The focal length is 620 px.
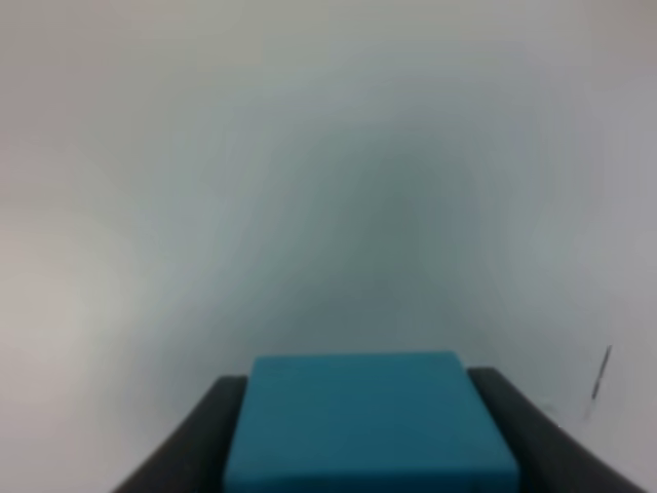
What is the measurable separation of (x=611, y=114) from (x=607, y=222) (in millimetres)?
41

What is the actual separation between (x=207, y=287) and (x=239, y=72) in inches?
2.86

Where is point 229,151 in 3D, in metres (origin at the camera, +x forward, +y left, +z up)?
(0.210, 0.034, 0.032)

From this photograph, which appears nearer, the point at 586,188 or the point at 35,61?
the point at 35,61

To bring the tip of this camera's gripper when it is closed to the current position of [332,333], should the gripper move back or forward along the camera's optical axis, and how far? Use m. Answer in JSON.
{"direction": "forward", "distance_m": 0.099}

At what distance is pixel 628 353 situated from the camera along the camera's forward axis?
0.796 ft

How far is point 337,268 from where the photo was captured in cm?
21.9

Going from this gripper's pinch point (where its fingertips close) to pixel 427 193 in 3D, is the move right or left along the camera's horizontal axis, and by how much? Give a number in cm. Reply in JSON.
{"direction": "right", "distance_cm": 3.2}

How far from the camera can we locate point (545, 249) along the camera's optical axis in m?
0.235

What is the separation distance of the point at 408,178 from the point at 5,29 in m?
0.138

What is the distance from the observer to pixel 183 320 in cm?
20.8

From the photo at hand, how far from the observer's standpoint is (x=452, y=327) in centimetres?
22.8

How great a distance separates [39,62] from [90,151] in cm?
3.1

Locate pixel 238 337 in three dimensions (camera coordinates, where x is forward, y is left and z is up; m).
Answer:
(0.212, 0.031, -0.030)

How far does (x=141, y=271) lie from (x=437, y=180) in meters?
0.107

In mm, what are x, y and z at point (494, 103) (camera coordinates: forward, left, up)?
(229, -59, 53)

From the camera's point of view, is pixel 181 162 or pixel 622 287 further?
pixel 622 287

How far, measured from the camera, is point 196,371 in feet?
0.688

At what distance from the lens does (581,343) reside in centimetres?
23.8

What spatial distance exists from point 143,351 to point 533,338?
14.0cm

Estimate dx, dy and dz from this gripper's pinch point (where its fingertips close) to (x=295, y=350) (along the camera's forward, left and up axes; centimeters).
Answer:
(9.6, 1.5, -0.6)

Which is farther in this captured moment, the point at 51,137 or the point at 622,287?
the point at 622,287

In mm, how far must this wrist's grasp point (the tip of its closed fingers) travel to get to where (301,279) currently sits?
99

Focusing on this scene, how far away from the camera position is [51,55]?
0.648 ft

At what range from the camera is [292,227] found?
215 mm
